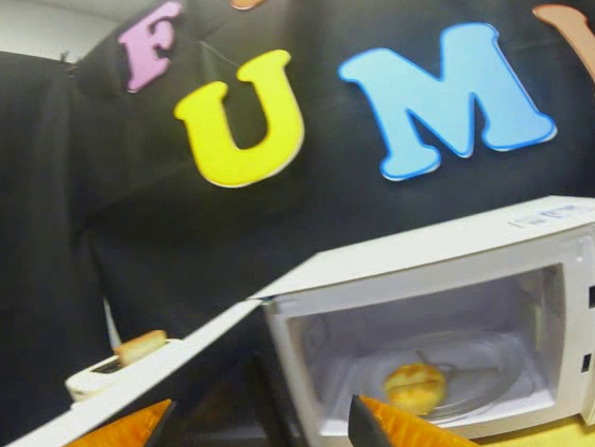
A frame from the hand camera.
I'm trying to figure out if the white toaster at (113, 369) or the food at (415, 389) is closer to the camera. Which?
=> The food is closest.
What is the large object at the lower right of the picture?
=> It is a white microwave with its door open.
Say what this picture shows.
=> It shows an open microwave with food inside, a toaster to its left, and colourful letters on a black backdrop behind them.
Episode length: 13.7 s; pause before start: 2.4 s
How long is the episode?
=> 13.7 seconds
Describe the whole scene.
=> A white microwave stands open with a round, golden-brown piece of food on its glass plate, and a white toaster with bread in it is to the left. Behind them is a black backdrop with large colourful letters, including a pink F, a yellow U and a blue M. The orange tips of a gripper show along the bottom edge.
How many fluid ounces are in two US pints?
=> Two US pints equal 32 US fluid ounces.
